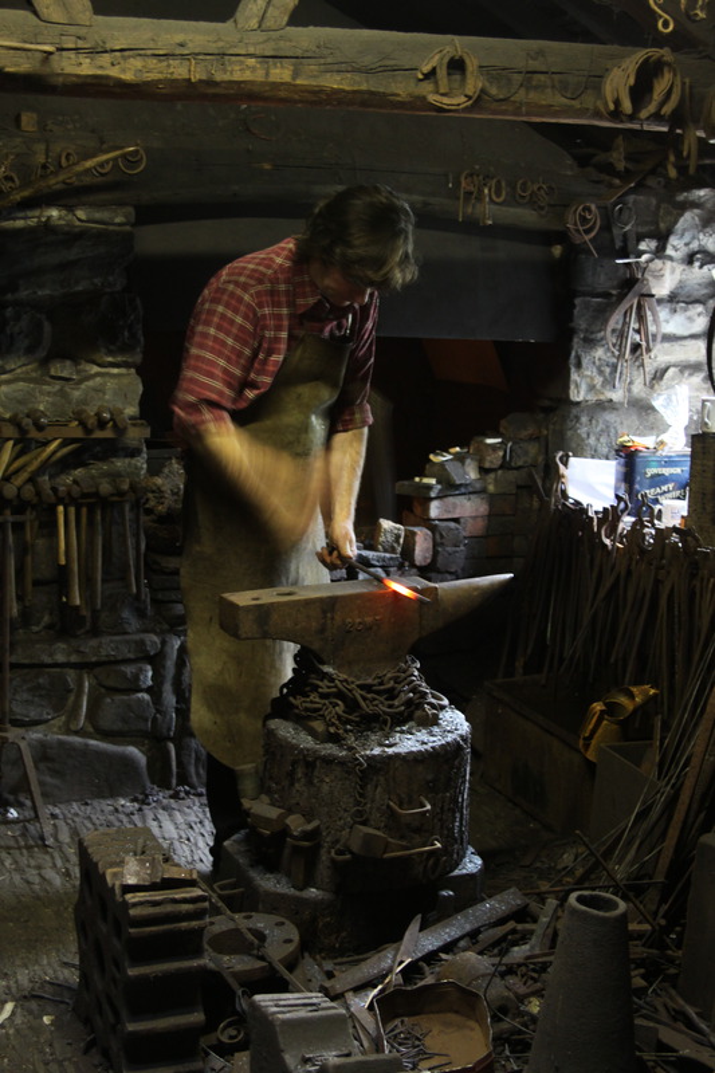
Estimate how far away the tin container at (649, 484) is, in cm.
531.2
